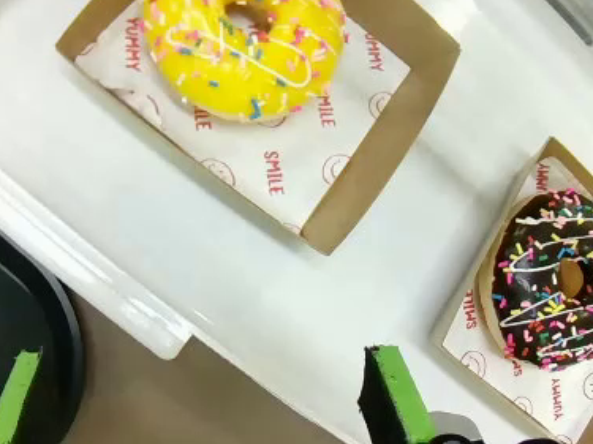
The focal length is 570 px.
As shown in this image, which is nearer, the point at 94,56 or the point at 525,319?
the point at 94,56

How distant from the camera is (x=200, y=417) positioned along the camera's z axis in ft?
0.811

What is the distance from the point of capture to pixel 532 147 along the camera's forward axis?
0.313 m

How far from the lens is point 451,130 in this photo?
0.972 feet

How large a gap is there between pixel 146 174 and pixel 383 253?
118mm

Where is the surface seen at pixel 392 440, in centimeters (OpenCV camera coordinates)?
(2.0, 4.5, 11.1)

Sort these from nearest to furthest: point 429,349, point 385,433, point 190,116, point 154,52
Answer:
point 385,433, point 154,52, point 190,116, point 429,349

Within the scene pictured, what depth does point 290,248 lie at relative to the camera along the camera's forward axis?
26.2 centimetres

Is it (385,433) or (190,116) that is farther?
(190,116)

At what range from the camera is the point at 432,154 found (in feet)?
0.955

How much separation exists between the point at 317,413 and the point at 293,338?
0.122ft

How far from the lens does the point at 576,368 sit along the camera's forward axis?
301 mm

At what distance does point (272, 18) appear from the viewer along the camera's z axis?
0.242m

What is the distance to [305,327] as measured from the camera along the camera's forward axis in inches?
10.25

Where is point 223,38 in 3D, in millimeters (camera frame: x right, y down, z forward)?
(-29, -74, 222)

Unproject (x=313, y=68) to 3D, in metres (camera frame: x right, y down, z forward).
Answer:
(0.008, -0.066, 0.240)

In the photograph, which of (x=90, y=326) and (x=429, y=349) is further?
(x=429, y=349)

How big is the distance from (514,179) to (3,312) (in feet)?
0.884

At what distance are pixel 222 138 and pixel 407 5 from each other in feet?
0.369

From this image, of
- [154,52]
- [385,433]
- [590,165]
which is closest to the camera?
[385,433]

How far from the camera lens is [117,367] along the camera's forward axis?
238mm

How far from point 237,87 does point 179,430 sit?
0.153 metres

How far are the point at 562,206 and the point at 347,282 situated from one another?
11.7cm
